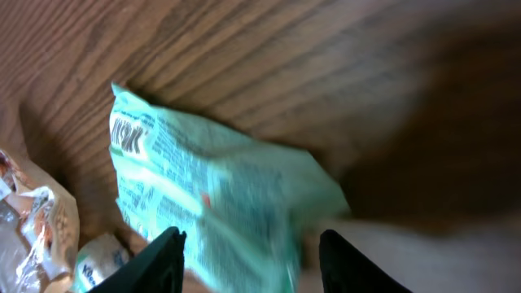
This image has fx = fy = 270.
Fingertips: closer than 4.5 cm to the green packet?
=> Yep.
Project the fingertip-to-small barcode at [125, 134] vector onto the approach axis: how long is it? A rough figure will do. Use a full sentence.
=> The approach-axis offset between the TCP and the small barcode at [125, 134] is 5 cm.
Distance and direction, both horizontal and vertical, from the gripper's aim to the small barcode at [125, 134]? A rough figure will do. Use a full sentence.
=> To aim the arm at the small barcode at [125, 134], jog it 7 cm to the left and 2 cm up.
